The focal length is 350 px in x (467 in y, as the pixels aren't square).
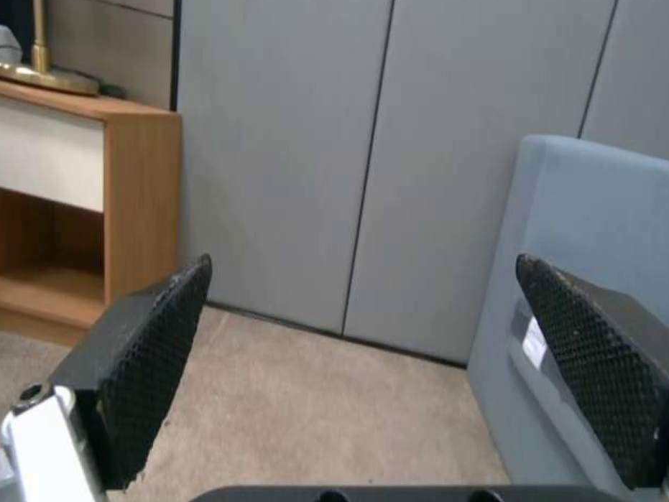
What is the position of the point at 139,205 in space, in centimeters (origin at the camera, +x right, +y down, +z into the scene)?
(-48.2, -8.5, 85.4)

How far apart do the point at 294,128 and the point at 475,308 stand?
677 mm

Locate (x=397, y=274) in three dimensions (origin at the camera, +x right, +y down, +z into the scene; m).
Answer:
(0.190, 0.055, 1.073)

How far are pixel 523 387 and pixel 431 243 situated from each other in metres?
0.413

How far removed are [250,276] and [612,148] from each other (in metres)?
1.006

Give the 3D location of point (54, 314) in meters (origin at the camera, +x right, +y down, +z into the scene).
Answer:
(-0.677, 0.116, 0.830)

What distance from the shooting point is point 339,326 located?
1.140 metres

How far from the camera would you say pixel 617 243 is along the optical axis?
0.798 metres

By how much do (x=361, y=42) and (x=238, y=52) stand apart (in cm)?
33.8

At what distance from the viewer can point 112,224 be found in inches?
29.97

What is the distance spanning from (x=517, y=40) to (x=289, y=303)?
84.4cm

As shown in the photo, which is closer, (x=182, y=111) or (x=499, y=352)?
(x=499, y=352)

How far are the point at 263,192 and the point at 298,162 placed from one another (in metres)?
0.129

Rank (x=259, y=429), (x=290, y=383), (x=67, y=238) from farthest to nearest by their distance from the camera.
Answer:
(x=67, y=238), (x=290, y=383), (x=259, y=429)

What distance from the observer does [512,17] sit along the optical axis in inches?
33.66

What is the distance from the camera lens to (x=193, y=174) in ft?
3.437

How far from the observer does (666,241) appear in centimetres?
78.9

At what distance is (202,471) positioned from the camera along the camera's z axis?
2.058ft

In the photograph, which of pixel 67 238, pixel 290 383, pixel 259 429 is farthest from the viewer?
pixel 67 238

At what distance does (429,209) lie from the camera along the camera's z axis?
1.009 m

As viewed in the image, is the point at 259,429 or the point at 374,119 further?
the point at 374,119

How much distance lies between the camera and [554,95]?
0.891m

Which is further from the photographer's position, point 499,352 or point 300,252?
point 300,252
